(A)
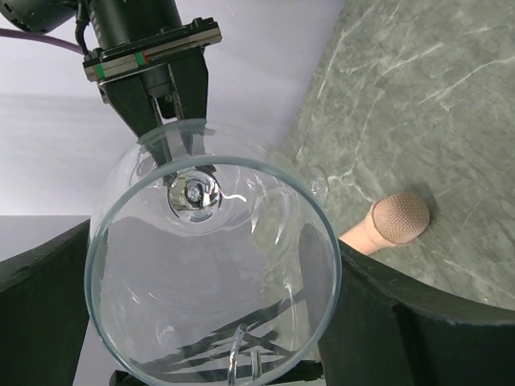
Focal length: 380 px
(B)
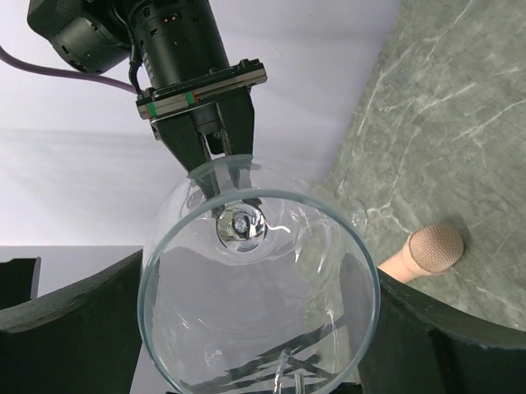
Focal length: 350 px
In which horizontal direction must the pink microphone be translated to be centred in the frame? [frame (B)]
Left.
